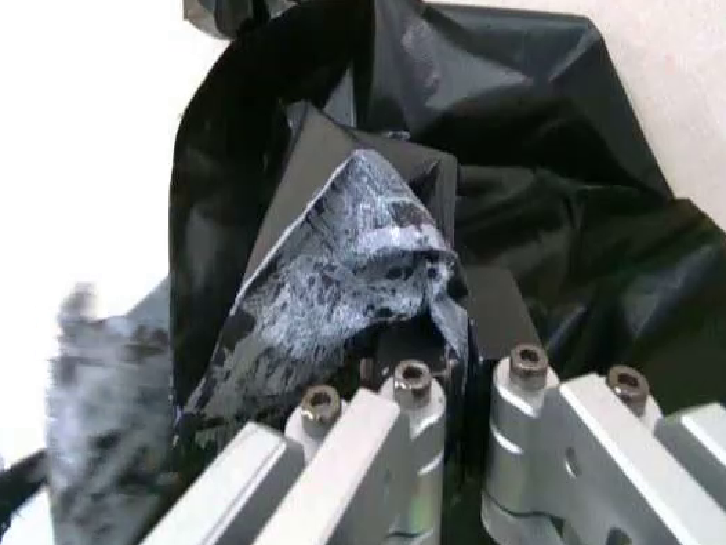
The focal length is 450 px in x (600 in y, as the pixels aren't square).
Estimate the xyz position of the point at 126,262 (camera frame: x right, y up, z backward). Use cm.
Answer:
(-20.4, 0.6, -39.5)

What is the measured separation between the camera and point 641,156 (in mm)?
239

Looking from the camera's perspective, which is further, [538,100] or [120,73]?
[120,73]

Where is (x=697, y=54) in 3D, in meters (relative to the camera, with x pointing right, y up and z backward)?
(0.181, 0.088, -0.228)

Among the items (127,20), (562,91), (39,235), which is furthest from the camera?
(39,235)

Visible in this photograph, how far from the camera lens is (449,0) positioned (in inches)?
10.24

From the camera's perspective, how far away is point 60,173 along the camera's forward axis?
385 mm

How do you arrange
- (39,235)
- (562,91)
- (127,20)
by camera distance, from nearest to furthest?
1. (562,91)
2. (127,20)
3. (39,235)

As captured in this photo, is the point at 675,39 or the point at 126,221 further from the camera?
the point at 126,221

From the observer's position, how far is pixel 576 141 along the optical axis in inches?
9.29

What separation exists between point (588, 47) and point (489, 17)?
5.2 cm

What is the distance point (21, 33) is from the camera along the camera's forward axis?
0.352m

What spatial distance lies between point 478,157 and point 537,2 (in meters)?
0.081

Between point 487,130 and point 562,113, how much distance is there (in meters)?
0.041

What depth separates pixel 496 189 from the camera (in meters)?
0.234

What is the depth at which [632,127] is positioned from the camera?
23.3cm

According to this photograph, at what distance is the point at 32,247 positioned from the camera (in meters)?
0.421

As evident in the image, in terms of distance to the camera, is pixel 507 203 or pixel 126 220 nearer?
pixel 507 203

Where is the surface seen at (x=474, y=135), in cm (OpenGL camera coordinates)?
(5.9, 5.4, -23.2)

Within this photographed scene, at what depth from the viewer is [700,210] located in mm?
246

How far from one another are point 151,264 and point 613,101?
35.8cm
